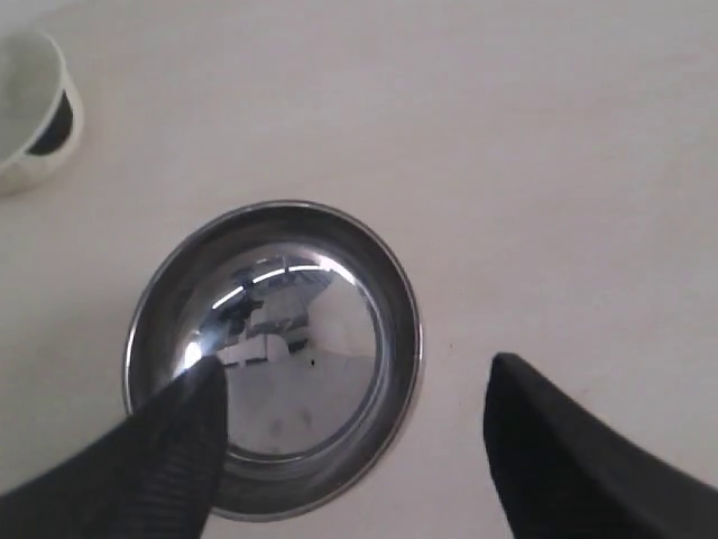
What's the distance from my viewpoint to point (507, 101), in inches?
The depth is 12.9 inches.
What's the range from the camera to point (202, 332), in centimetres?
Its depth is about 26.6 centimetres.
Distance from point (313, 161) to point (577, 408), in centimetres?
Estimated: 27.5 centimetres.
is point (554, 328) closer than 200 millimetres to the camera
No.
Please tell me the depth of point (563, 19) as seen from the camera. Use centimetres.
Around 33.9 centimetres.
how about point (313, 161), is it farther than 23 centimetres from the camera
Yes.
